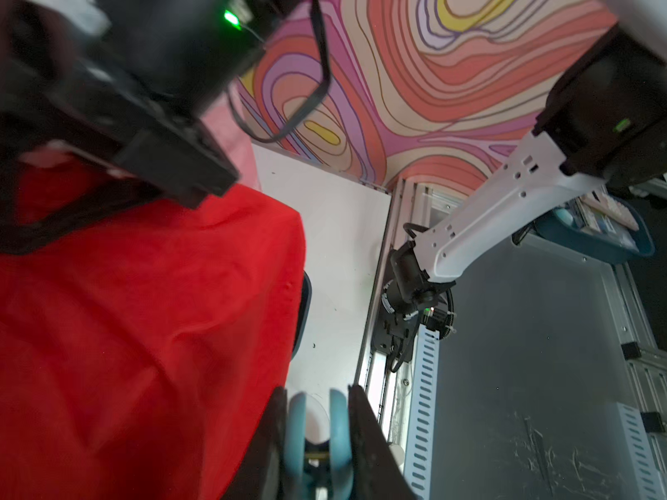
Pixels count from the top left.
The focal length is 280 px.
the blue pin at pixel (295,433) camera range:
0.076 m
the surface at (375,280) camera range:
0.548 m
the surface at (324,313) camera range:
0.493 m
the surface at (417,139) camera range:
0.616 m
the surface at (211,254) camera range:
0.148 m
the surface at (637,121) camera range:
0.215 m
